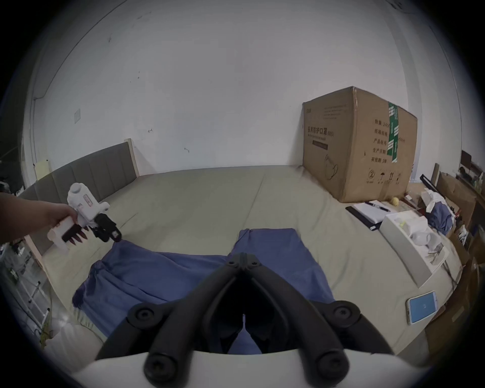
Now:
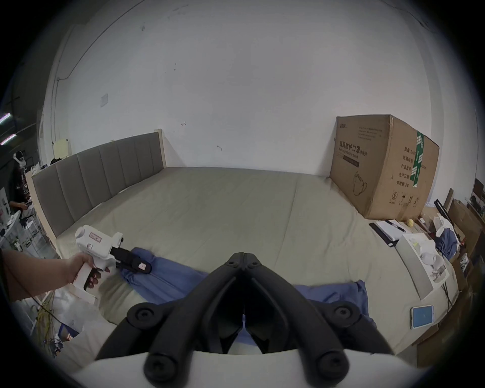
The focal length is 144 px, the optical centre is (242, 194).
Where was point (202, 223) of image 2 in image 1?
[161, 225]
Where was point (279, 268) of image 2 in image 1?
hidden
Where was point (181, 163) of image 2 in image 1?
[152, 170]
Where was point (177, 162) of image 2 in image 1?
[148, 170]
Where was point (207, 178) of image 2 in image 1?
[174, 182]
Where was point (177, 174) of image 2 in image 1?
[147, 182]
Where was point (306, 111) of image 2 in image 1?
[270, 101]
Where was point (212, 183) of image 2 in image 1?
[178, 186]
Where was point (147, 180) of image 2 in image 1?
[120, 190]
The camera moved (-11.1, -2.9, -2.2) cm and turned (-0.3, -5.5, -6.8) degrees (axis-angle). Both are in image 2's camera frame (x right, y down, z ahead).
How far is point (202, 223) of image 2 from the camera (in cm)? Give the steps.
Same point in image 1: (161, 225)
Lens distortion: too large to triangulate
Estimated depth ≈ 50.9 cm
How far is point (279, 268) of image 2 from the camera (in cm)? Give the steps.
Same point in image 1: hidden, so can't triangulate
Estimated depth ≈ 34.1 cm
